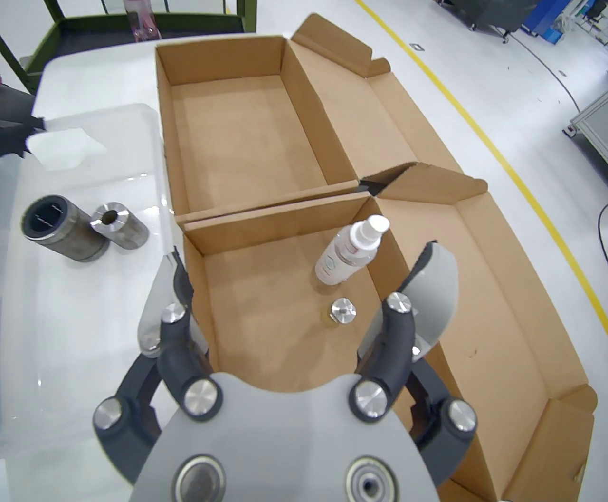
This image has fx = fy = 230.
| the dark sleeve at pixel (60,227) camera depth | 0.210 meters |
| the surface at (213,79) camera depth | 0.402 meters |
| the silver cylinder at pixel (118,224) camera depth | 0.239 meters |
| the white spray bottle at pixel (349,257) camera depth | 0.201 meters |
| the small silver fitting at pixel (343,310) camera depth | 0.232 meters |
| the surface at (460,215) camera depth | 0.367 meters |
